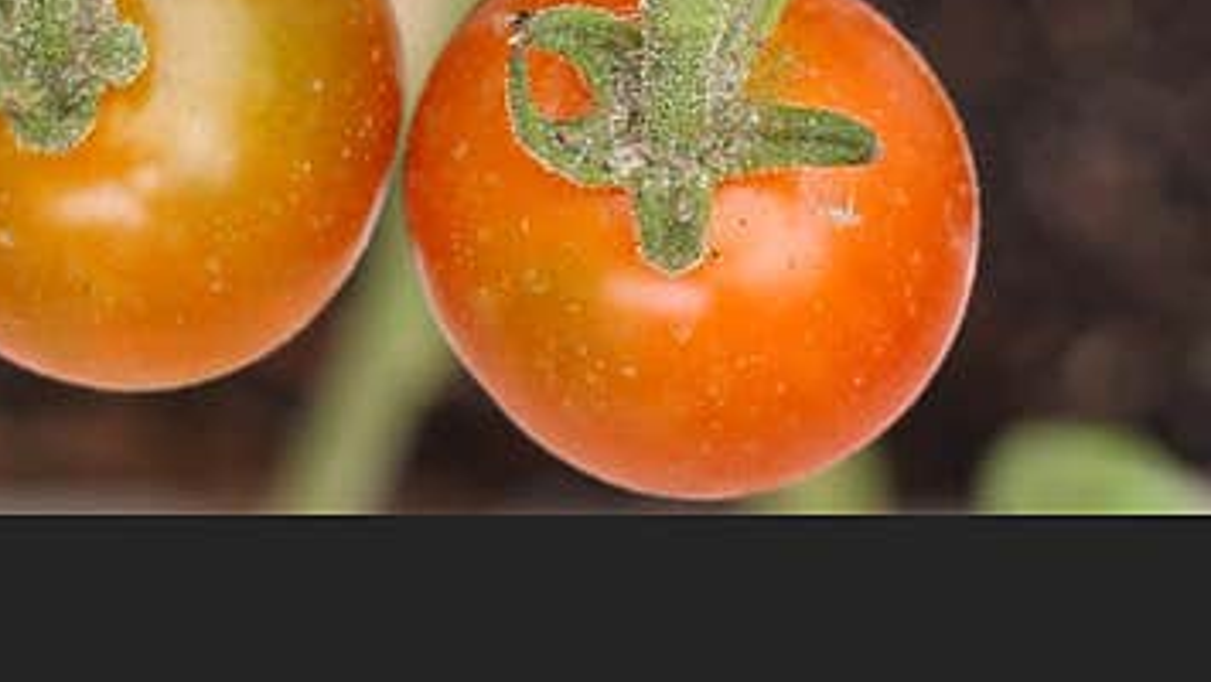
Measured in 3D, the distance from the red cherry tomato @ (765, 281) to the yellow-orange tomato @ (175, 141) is 2.8 cm.
